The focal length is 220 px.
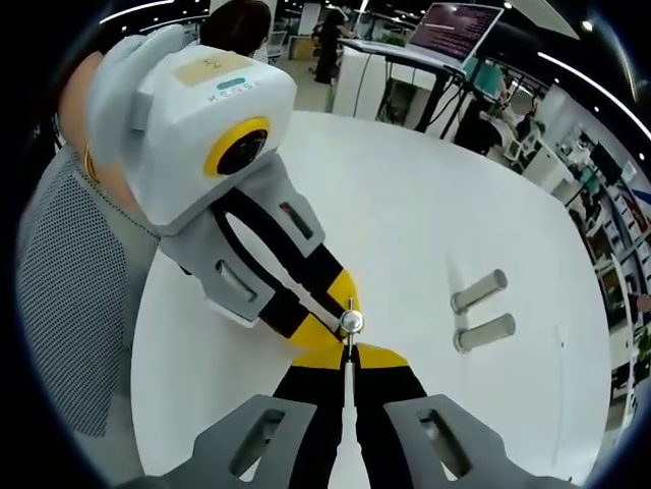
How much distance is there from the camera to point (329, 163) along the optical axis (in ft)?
0.915

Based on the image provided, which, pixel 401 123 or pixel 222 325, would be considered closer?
pixel 222 325

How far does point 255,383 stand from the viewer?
5.21 inches

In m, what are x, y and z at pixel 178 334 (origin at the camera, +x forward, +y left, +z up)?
(0.135, 0.137, -0.073)

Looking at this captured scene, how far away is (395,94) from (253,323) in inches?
91.34

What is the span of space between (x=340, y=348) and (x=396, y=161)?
0.297 m

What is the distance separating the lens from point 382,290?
19.4 centimetres

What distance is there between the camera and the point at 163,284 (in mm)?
153

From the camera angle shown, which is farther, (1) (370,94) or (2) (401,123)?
(2) (401,123)

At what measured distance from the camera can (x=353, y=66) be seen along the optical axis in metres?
1.381

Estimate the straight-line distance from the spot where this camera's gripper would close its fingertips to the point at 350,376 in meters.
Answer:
0.045

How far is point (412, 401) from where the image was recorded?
0.052 meters

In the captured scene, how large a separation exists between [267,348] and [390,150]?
0.335 metres

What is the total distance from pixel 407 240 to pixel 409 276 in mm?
44

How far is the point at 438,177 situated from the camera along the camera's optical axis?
315 mm

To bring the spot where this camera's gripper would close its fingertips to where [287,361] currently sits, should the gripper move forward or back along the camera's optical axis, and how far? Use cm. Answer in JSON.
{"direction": "forward", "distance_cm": 2.2}

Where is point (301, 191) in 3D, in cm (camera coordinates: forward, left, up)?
(24.2, 4.3, 6.8)

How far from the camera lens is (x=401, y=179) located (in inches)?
11.36

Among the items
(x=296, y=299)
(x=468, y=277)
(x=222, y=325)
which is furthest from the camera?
(x=468, y=277)

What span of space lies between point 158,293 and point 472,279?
1.108 ft

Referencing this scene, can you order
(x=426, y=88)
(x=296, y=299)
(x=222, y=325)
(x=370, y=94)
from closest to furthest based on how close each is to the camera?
(x=296, y=299)
(x=222, y=325)
(x=426, y=88)
(x=370, y=94)

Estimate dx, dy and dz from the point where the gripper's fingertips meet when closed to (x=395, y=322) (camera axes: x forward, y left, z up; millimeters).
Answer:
(54, -46, -3)

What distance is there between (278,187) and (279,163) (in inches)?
0.58

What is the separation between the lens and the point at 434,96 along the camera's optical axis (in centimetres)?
51.5

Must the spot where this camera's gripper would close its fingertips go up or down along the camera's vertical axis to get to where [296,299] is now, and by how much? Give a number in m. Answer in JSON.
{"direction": "up", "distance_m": 0.034}

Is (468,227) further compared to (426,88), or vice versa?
(426,88)

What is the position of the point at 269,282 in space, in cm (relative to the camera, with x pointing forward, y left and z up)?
(11.0, 3.7, -1.8)
